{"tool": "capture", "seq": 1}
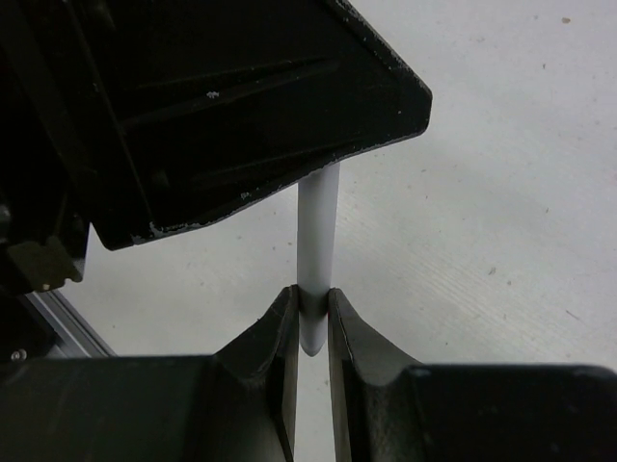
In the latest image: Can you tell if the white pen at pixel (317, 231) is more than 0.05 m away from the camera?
Yes
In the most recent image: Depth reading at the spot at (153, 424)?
~0.031 m
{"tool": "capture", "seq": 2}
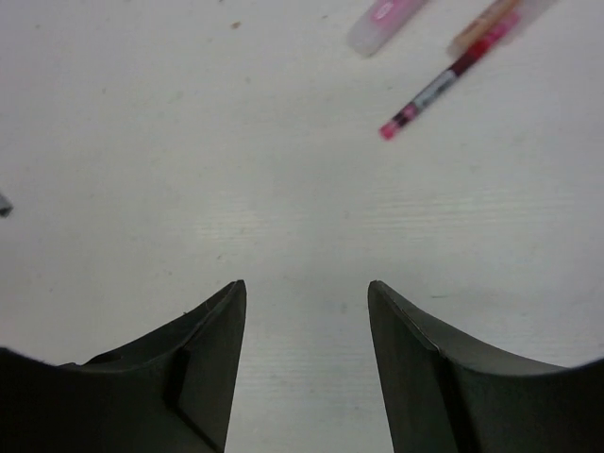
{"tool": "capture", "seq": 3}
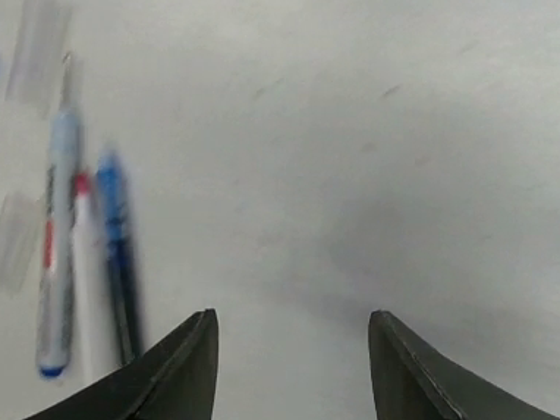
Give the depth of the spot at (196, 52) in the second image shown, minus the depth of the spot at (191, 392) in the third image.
0.188 m
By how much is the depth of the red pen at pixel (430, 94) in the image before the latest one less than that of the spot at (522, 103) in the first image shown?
0.076 m
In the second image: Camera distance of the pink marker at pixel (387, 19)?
~0.249 m
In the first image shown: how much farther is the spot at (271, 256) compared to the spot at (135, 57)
~0.278 m
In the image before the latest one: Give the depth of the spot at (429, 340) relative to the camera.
~0.088 m
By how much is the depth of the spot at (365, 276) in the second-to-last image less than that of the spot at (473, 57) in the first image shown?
0.085 m
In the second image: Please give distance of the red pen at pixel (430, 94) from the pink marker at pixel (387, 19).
~0.060 m
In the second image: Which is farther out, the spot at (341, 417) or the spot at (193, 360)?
The spot at (341, 417)
